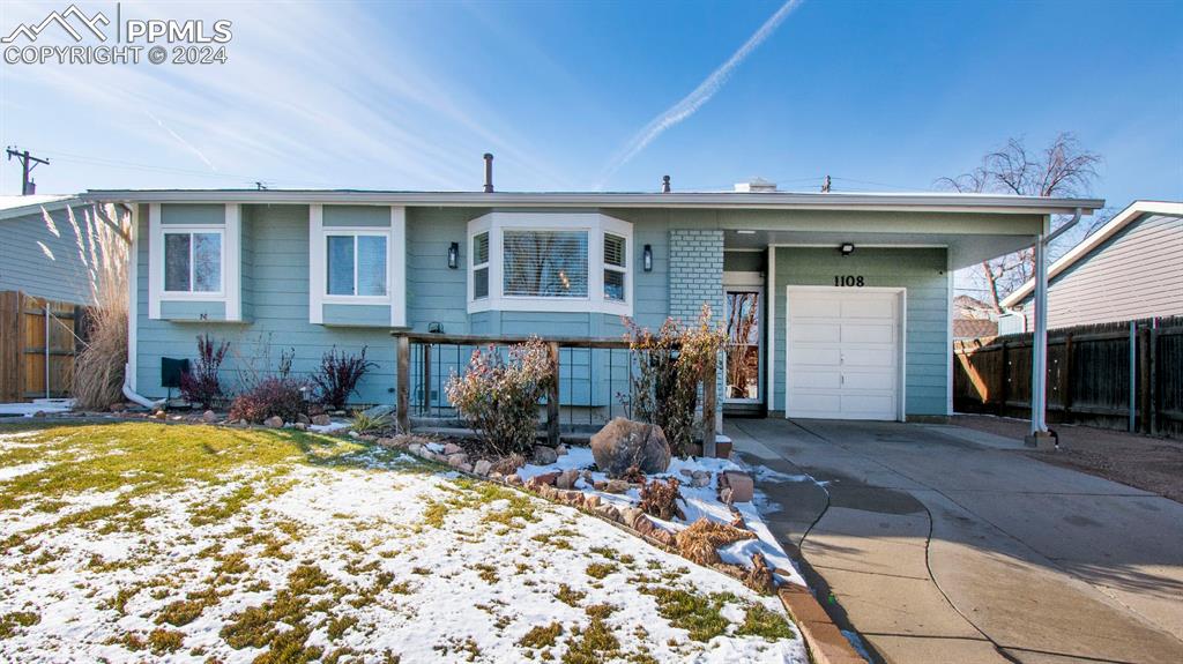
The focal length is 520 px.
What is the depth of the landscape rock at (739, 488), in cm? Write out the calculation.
Edge pixels: (721, 486), (754, 486)
Actual size ≈ 25.2 cm
Size in the image = 754 - 721 = 33 px
Depth = focal length * actual size / size in the image = 520 * 25.2 / 33 = 397.1 cm
